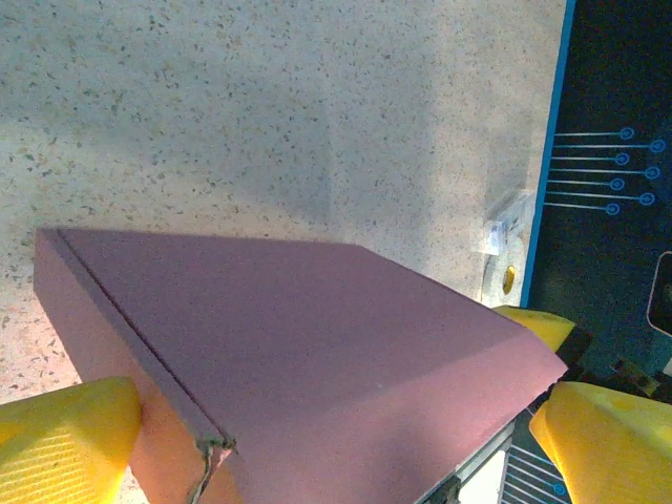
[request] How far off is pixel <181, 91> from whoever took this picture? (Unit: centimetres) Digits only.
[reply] 20.4
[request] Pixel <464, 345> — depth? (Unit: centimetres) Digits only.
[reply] 16.9
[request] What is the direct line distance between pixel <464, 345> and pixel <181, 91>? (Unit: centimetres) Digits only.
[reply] 18.1
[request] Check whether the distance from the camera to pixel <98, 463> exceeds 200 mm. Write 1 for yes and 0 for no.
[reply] 0
